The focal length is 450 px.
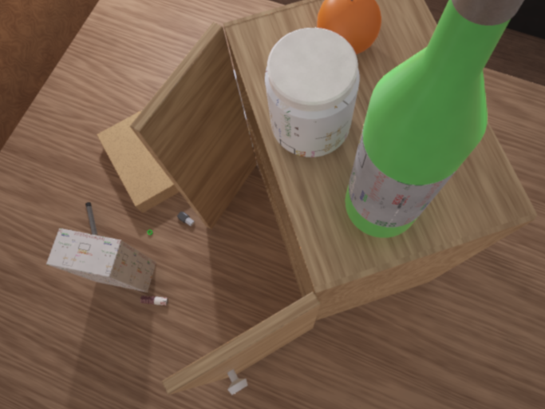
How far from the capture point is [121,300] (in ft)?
2.877

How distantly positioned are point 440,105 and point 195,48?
372 mm

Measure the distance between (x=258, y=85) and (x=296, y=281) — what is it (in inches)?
17.73

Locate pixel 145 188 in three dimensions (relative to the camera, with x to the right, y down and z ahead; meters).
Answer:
(-0.250, -0.031, 0.901)

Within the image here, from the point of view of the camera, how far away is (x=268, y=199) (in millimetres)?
922

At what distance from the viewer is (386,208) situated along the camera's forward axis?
14.66 inches

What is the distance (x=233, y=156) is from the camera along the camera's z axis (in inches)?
31.65

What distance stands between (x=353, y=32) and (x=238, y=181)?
47.1 cm

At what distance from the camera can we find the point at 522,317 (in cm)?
81.6

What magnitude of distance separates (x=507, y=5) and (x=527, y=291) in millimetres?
790

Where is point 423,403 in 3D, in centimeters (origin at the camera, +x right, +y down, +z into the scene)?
(26.5, 34.8, 78.3)

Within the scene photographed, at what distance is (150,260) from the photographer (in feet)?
2.835

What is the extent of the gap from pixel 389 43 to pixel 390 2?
59 millimetres

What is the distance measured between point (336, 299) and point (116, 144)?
0.591m

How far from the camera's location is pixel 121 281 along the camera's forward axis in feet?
2.479

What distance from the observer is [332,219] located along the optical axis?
0.465 meters

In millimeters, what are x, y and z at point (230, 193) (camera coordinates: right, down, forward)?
(-83, -21, 893)

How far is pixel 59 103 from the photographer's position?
1.027m
